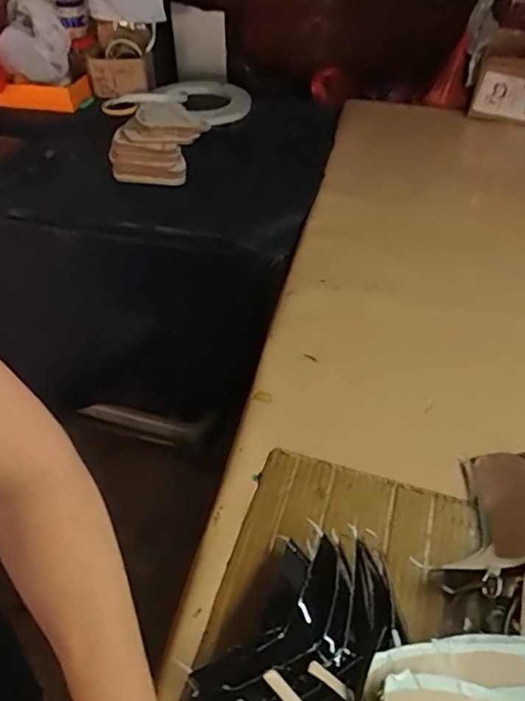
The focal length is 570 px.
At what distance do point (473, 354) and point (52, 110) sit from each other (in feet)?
4.034

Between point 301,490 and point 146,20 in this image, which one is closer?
point 301,490

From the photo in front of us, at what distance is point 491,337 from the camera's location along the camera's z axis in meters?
1.497

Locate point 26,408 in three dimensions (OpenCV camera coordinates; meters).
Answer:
(-0.142, 0.035, 0.333)

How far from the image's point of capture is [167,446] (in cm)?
156.2

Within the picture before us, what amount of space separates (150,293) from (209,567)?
0.557 metres

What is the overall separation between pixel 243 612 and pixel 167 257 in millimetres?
598

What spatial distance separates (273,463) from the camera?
59.6 centimetres

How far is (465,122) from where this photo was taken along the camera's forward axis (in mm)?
1245

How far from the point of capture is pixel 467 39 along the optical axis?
1224 millimetres

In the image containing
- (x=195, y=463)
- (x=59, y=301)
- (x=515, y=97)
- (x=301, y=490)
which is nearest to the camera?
(x=301, y=490)

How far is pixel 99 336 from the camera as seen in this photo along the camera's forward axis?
3.545 feet

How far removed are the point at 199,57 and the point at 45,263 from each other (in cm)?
72.4

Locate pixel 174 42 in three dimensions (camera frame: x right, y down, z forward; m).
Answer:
(-0.223, -0.770, 1.422)

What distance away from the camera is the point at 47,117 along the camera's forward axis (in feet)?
4.244

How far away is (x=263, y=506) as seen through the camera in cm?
56.0

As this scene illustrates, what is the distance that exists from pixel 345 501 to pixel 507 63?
1.097 m

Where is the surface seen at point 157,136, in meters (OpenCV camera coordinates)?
(-0.192, -0.389, 1.028)

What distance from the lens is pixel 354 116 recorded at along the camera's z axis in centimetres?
134.7

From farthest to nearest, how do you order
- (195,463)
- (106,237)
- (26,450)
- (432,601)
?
(195,463) → (106,237) → (432,601) → (26,450)

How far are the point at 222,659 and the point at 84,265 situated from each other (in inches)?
29.39

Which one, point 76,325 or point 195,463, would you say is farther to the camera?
point 195,463

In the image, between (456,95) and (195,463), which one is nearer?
(456,95)
